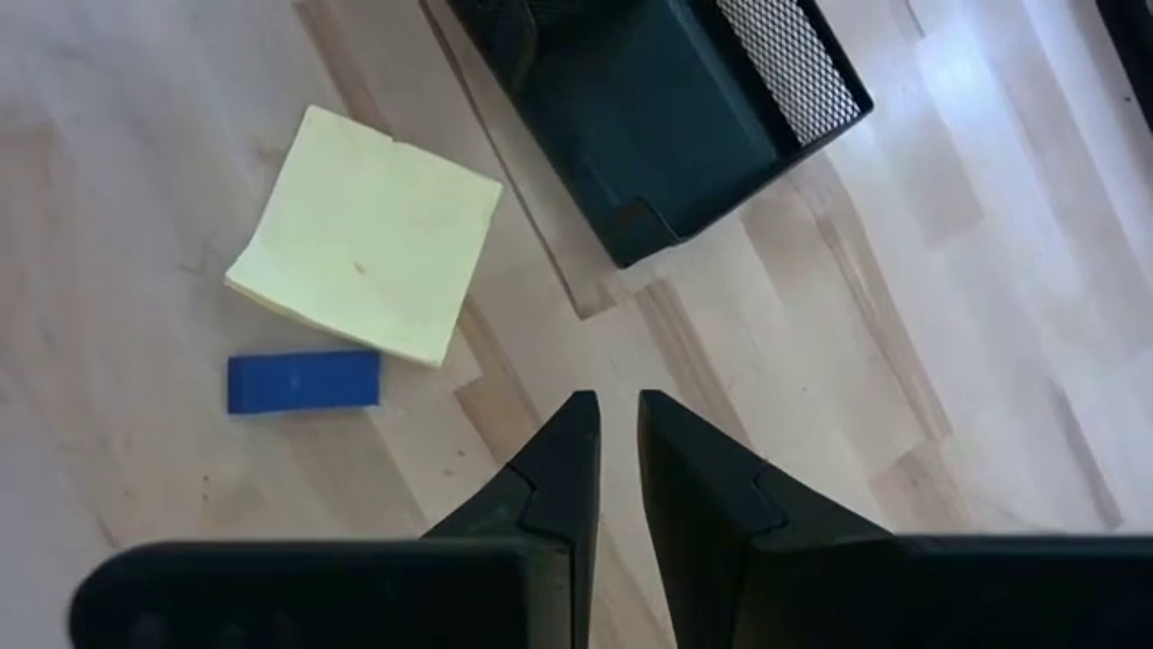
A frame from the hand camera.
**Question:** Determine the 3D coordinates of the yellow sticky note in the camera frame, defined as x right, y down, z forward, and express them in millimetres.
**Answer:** (-76, -25, 213)

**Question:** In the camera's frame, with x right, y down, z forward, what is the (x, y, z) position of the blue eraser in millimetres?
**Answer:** (-89, 20, 202)

